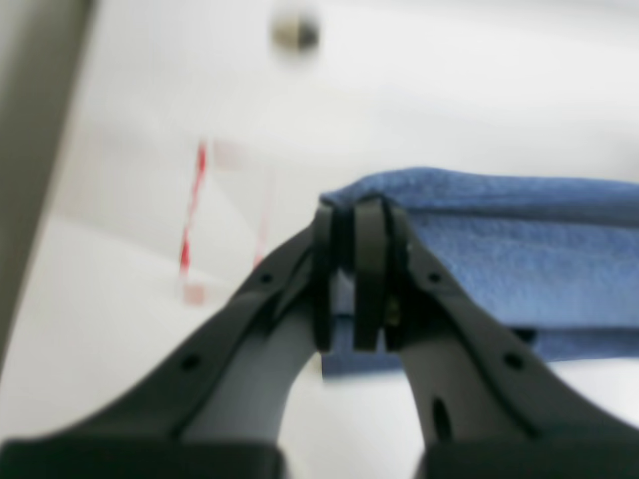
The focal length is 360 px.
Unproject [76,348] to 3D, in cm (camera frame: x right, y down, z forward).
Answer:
(-23.6, 10.7, 37.7)

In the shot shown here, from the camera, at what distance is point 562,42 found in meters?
0.432

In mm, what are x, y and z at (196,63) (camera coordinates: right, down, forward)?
(-148, -215, 460)

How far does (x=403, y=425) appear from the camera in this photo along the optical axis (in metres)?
0.342

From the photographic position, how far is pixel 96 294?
390 millimetres

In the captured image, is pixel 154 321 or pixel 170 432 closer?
pixel 170 432

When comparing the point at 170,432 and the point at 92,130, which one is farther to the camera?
the point at 92,130

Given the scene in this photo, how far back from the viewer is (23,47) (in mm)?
526

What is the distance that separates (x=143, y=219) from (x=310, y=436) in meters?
0.283

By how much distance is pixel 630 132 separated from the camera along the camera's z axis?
392 millimetres

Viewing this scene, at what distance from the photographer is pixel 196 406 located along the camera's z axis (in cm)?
5.6

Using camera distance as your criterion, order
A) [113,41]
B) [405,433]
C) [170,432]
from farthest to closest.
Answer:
[113,41], [405,433], [170,432]

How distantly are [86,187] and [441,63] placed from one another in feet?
1.429

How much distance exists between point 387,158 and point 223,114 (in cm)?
19.8

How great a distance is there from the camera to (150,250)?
39.7 centimetres

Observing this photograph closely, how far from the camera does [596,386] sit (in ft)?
1.084

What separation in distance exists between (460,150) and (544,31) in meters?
0.210

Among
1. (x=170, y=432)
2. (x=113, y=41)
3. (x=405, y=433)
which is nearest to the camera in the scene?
(x=170, y=432)

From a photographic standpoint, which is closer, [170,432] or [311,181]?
[170,432]

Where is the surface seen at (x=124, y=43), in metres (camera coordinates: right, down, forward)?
(-0.240, -0.243, 0.474)

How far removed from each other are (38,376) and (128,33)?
405mm

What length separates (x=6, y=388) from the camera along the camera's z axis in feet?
1.222

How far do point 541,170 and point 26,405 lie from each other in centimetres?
58.2
